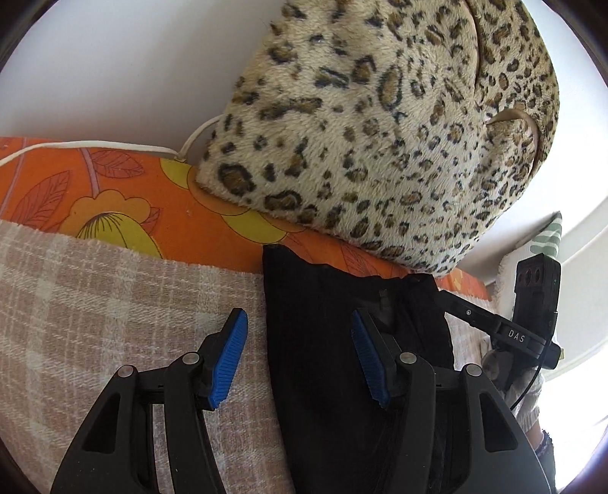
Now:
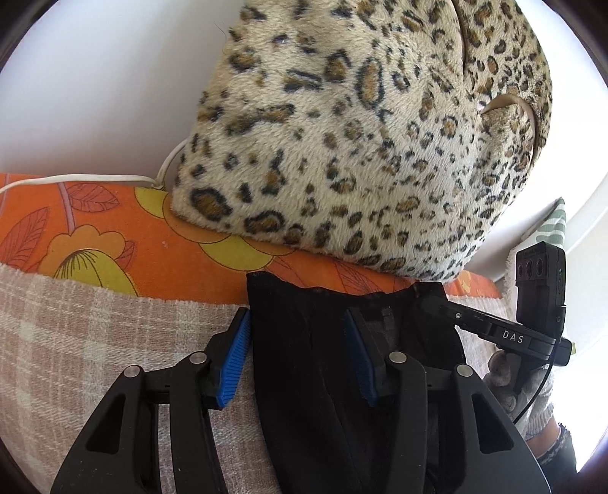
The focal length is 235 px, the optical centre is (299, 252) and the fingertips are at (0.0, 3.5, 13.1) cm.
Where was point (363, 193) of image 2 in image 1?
[373, 184]
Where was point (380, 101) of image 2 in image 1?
[398, 104]
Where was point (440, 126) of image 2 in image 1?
[448, 132]
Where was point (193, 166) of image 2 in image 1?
[225, 143]
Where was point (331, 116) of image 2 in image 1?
[353, 113]
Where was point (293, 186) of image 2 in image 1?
[313, 171]
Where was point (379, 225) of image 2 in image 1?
[384, 214]
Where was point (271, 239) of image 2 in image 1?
[286, 217]
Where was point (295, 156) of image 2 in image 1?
[318, 144]
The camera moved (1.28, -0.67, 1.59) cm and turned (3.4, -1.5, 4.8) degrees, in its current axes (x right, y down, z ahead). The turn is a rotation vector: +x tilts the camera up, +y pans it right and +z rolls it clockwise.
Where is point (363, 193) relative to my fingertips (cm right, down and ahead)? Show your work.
In image 1: (373, 184)
Lens distortion: too large to triangulate
Estimated depth ~ 15.9 cm
Right of the camera ~ 4.6 cm
Down from the camera ~ -4.1 cm
From the fingertips = (right, down, depth) - fingertips = (4.6, -4.1, 15.9) - (0.0, 3.5, 13.1) = (4.6, -7.6, 2.8) cm
Between the fingers? no
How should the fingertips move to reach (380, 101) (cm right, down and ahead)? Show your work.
In image 1: (398, 104)
Lens distortion: too large to triangulate
Estimated depth ~ 11.8 cm
Right of the camera ~ 5.1 cm
Down from the camera ~ -9.4 cm
From the fingertips = (right, down, depth) - fingertips = (5.1, -9.4, 11.8) - (0.0, 3.5, 13.1) = (5.1, -12.9, -1.3) cm
Between the fingers? no
